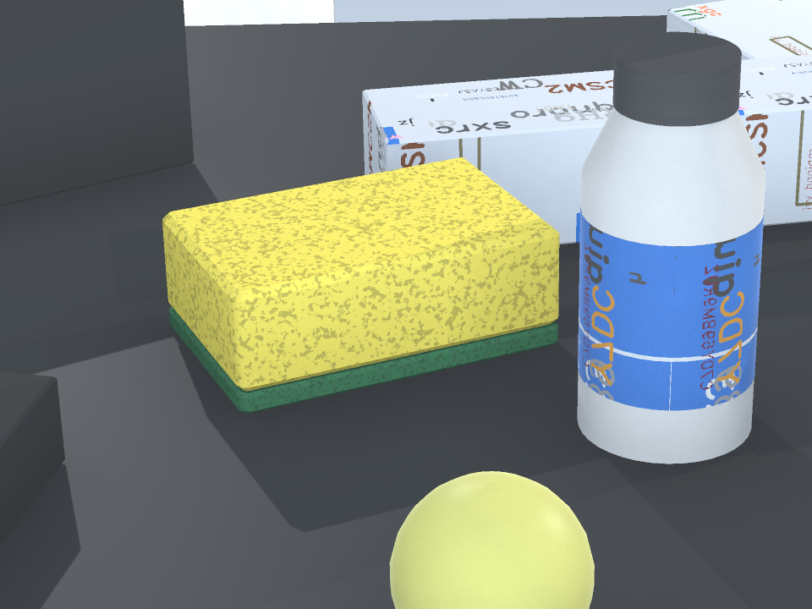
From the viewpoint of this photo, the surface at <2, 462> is 50.3 centimeters away.
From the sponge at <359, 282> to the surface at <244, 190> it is 14.7 centimeters.
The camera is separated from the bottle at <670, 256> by 51.2 centimeters.
